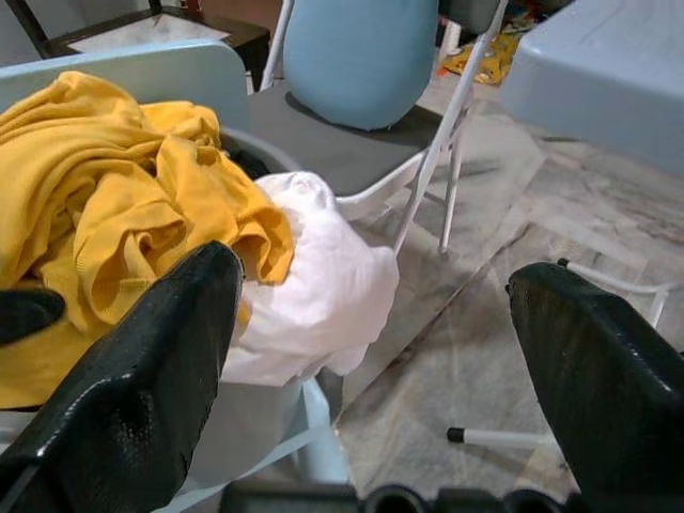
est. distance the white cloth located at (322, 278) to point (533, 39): 20.1 centimeters
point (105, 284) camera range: 23.7 centimeters
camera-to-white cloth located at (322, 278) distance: 30.6 centimeters
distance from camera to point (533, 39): 26.0 centimeters
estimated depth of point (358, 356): 36.7 centimeters
